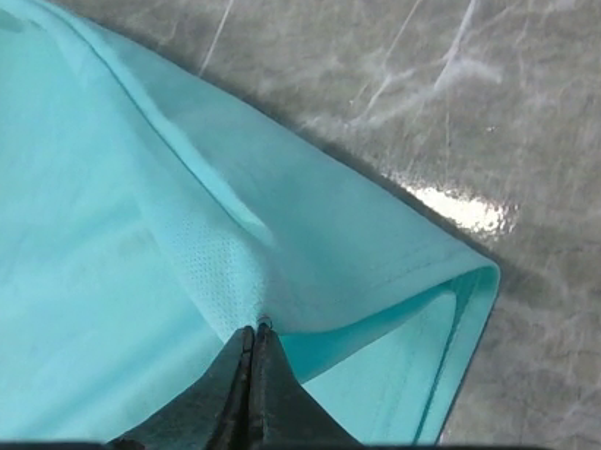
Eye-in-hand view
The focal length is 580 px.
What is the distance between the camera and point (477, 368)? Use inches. approx. 7.8 inches
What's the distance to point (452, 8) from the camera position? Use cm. approx. 21.7 centimeters
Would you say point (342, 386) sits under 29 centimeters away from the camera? yes
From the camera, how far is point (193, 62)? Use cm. approx. 29.2 centimeters
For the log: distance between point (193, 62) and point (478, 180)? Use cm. approx. 15.9 centimeters
